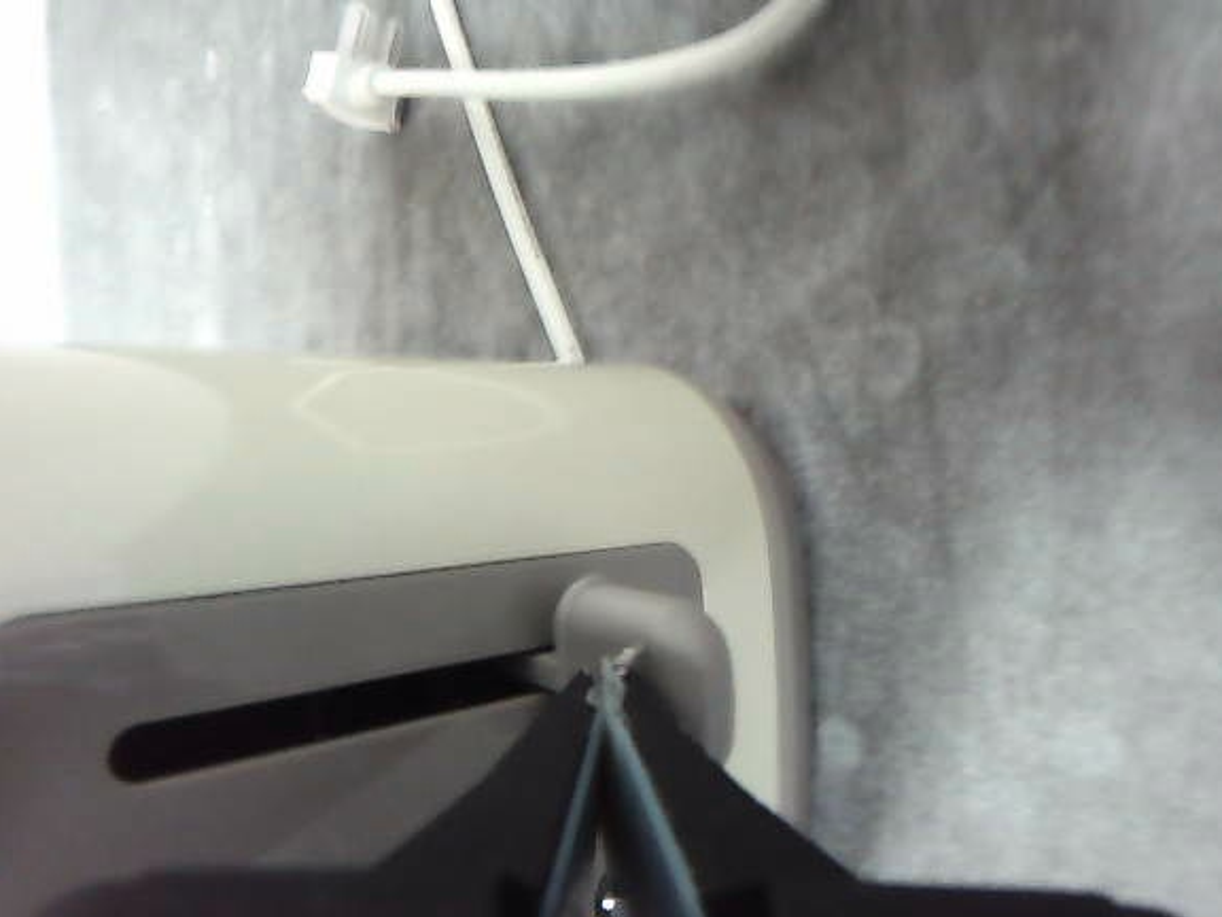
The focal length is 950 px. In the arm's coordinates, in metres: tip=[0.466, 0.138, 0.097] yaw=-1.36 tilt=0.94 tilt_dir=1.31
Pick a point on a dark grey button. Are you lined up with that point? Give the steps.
Dark grey button: pixel (643, 635)
Going straight down, the gripper lands at: (693, 680)
Offset right in the picture ≈ -0.004 m
Offset up in the picture ≈ 0.007 m
Picture right, in the arm's axes = (cos(yaw), sin(yaw)) = (cos(-1.36), sin(-1.36)) = (0.209, -0.978)
Picture up, in the arm's axes = (-sin(yaw), cos(yaw)) = (0.978, 0.209)
Move = offset right × picture right + offset up × picture up = -0.004 × (0.209, -0.978) + 0.007 × (0.978, 0.209) = (0.006, 0.005) m
New position = tip + move = (0.466, 0.138) + (0.006, 0.005) = (0.472, 0.143) m
Distance to move = √(0.006² + 0.005²) = 0.008 m
Lined up (within 0.02 m)? 0.008 < 0.02, so yes
